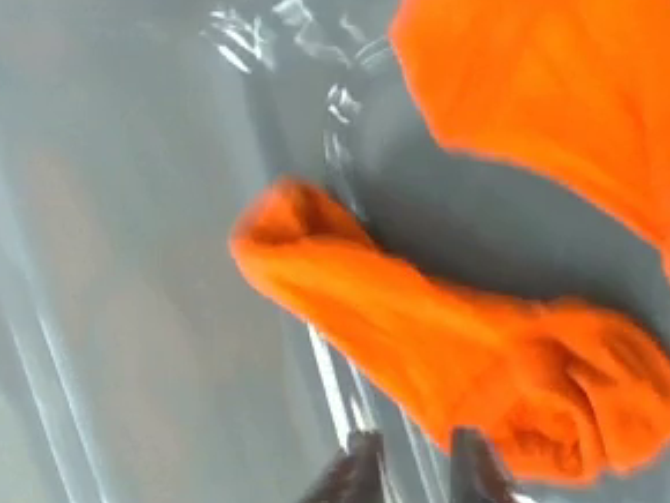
the spot at pixel 183,125 z-depth = 320 mm
depth excess of the spot at pixel 292,174 over the spot at pixel 613,264 = 57 mm
depth of the spot at pixel 426,81 = 243 mm
the spot at pixel 70,28 distance from lens = 261 mm
viewer distance to the spot at pixel 91,28 = 266 mm
lens-to-spot at pixel 562,421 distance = 236 mm
